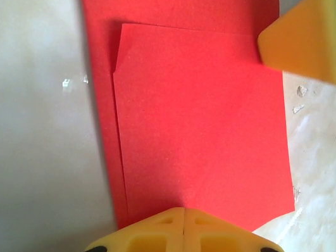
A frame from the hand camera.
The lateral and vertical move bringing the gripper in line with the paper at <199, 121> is 0.2 inches to the right and 1.3 inches up.
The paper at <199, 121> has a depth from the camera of 3.8 inches.
